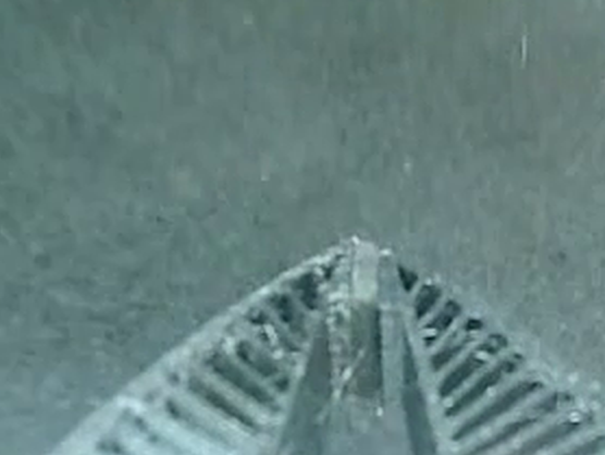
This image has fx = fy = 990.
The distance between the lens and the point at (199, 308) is 6.3 inches.
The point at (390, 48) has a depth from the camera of 6.1 inches.
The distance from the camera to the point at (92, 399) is 6.4 inches.
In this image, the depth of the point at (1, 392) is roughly 6.5 inches.
